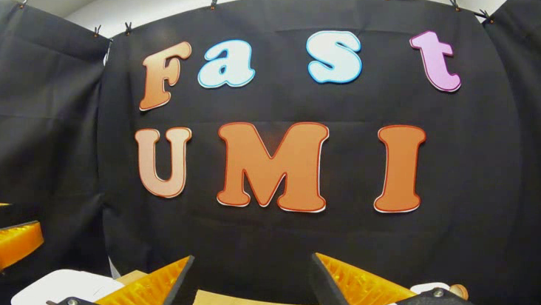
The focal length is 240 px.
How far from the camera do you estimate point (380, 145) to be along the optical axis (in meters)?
0.699

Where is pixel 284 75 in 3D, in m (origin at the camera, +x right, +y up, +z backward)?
(0.054, 0.302, -0.786)

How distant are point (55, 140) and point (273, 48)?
1.032 metres

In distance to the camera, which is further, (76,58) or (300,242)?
(76,58)

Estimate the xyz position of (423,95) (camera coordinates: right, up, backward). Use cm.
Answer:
(53.8, 22.3, -68.0)

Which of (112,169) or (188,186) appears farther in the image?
(112,169)

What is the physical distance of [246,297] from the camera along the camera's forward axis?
75.6 centimetres

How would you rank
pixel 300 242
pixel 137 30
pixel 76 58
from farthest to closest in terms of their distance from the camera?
pixel 137 30
pixel 76 58
pixel 300 242

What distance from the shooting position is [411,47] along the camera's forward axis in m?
0.696

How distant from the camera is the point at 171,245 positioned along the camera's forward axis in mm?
861

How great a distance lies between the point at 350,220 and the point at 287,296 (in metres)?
0.398

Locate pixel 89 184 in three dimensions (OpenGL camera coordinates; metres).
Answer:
(-0.891, -0.183, -0.910)

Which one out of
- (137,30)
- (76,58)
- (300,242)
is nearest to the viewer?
(300,242)

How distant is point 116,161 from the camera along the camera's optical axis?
3.178ft

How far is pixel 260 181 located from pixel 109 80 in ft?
3.302

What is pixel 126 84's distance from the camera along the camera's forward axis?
0.973 m

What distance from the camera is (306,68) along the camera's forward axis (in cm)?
77.2

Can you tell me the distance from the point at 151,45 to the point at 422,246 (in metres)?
1.508

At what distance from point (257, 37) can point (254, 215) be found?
75.0cm

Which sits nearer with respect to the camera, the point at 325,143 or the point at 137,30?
the point at 325,143

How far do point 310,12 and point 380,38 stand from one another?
0.300 m

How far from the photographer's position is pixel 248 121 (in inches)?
31.50

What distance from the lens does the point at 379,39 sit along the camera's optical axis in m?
0.724
